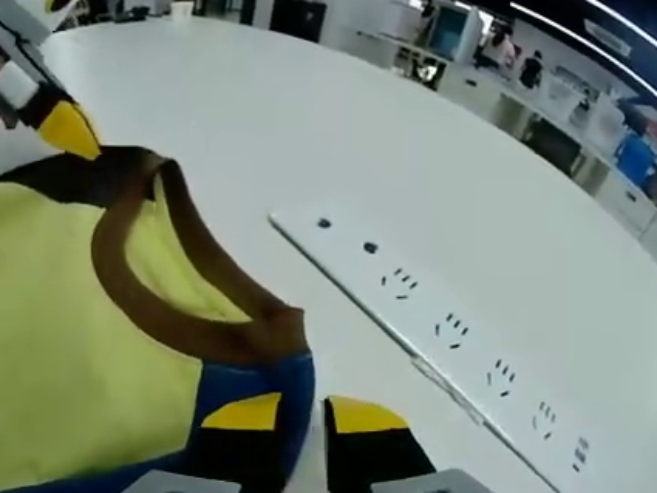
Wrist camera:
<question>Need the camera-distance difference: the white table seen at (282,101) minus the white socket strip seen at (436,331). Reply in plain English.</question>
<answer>Seen from the camera, the white table seen at (282,101) lies further off than the white socket strip seen at (436,331) by about 8.2 inches.</answer>
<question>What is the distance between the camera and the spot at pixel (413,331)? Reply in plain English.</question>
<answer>Relative to the camera, the spot at pixel (413,331) sits at a depth of 6.7 inches.</answer>
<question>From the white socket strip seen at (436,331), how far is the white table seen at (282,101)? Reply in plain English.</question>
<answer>The distance separating the white socket strip seen at (436,331) and the white table seen at (282,101) is roughly 13.1 inches.</answer>
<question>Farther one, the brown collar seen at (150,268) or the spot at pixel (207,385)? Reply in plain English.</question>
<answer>Comparing the brown collar seen at (150,268) with the spot at pixel (207,385), the object at greater depth is the brown collar seen at (150,268).</answer>
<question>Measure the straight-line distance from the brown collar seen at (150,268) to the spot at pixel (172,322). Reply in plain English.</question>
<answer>A string stretched from the brown collar seen at (150,268) to the spot at pixel (172,322) would measure 1.4 inches.</answer>
